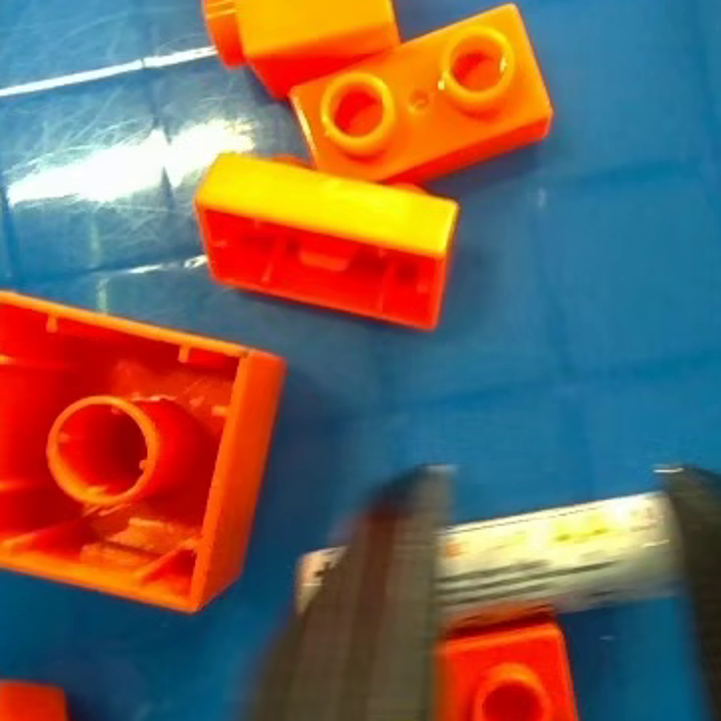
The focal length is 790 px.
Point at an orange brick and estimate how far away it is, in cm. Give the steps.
Location: (453, 98)
Endpoints: (312, 150), (536, 67)
Span in the image = √((536 − 312)² + (150 − 67)²) = 239 px
Real span ≈ 3.4 cm
Distance = focal length × real span ÷ span in the image = 790 × 3.4 ÷ 239 = 11.2 cm
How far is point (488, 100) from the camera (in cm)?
10.8
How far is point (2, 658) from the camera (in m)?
0.121
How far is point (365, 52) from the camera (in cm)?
10.9
